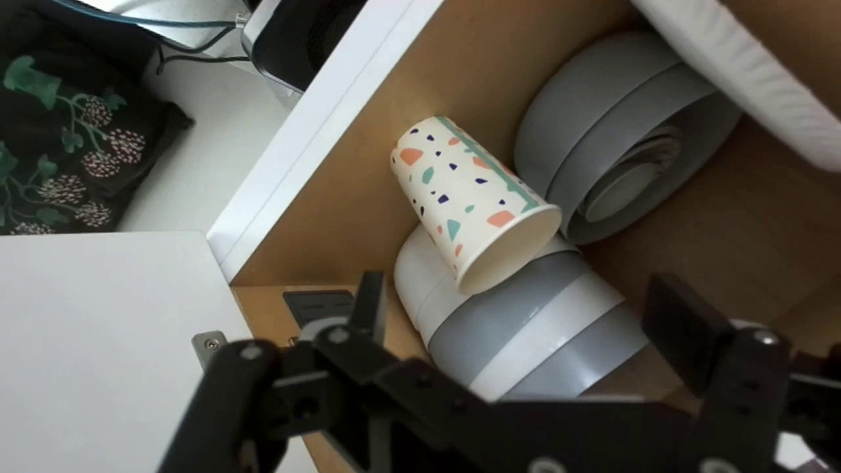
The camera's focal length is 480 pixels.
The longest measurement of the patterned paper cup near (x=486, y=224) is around 12.7 centimetres.
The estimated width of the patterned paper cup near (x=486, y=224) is 7.0 centimetres.
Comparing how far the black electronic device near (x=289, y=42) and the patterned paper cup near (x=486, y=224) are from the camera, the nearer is the patterned paper cup.
